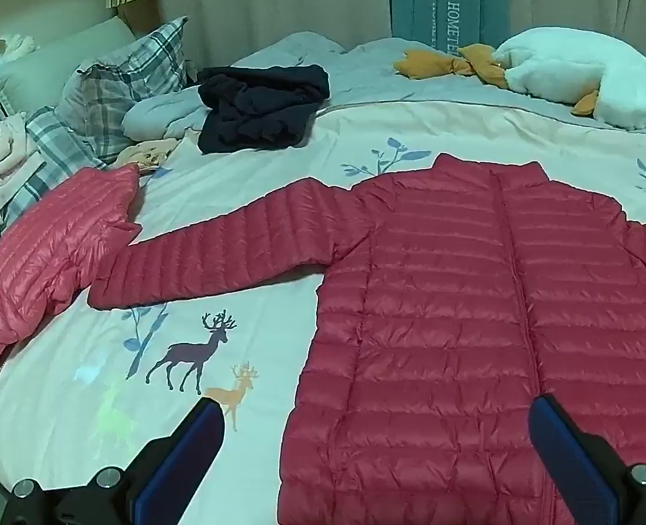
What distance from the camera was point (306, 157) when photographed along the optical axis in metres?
0.72

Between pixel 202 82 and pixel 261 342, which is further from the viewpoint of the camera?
pixel 202 82

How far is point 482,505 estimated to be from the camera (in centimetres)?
19.4

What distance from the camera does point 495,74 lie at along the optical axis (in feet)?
2.53

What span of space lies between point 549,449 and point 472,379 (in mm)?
213

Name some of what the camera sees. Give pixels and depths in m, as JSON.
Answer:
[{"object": "dark blue garment", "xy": [265, 109], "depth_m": 0.729}, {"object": "red puffer jacket", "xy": [477, 337], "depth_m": 0.310}]

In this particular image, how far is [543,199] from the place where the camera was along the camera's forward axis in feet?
1.54

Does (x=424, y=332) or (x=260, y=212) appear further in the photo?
(x=260, y=212)

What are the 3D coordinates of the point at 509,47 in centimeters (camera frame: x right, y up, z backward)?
(45.2, 57.6, -73.6)

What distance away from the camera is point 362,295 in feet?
1.24

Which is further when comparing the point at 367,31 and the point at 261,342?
the point at 367,31

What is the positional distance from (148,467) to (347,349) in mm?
280

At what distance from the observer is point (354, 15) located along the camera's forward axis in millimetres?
1208

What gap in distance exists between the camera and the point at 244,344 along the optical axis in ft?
1.27

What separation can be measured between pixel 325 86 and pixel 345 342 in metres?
0.63

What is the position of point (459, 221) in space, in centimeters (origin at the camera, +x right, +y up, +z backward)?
(17.8, 5.7, -45.7)

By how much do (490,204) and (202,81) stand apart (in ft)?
2.48

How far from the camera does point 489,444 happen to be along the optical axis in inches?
8.87
